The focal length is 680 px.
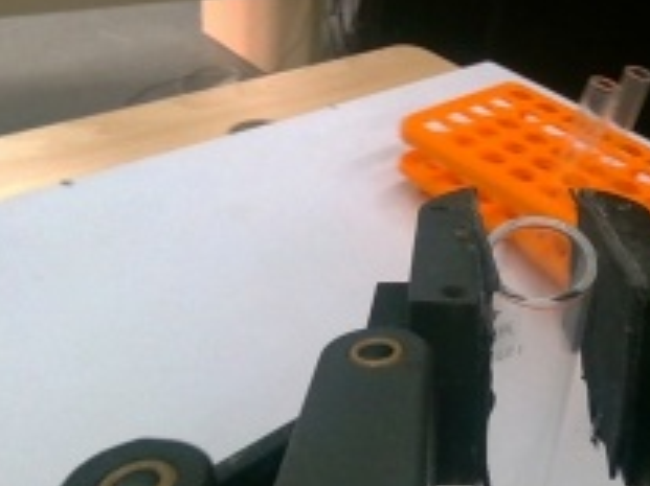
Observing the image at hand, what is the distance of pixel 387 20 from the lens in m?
1.52

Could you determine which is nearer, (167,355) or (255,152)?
(167,355)

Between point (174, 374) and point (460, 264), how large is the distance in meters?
0.24

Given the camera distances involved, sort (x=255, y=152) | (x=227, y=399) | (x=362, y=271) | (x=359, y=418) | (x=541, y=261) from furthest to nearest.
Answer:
(x=255, y=152), (x=362, y=271), (x=227, y=399), (x=541, y=261), (x=359, y=418)

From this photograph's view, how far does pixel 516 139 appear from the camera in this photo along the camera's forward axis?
1.343 feet

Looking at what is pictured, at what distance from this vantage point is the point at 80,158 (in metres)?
0.48

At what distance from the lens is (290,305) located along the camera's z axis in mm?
349

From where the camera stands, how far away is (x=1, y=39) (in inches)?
87.29

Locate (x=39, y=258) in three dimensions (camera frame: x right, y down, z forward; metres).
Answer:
(-0.137, 0.008, 0.366)

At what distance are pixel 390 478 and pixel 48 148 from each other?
1.560 ft

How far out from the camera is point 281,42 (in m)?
2.04

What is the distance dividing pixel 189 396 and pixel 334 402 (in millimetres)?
245

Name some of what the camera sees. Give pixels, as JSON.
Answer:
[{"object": "clear test tube", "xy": [525, 380]}]

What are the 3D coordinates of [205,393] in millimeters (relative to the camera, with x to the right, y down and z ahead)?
(-48, 64, 302)

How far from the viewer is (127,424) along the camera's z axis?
287 millimetres

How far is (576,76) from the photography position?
1268 millimetres

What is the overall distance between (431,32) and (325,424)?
5.155ft

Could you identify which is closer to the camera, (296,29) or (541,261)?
(541,261)
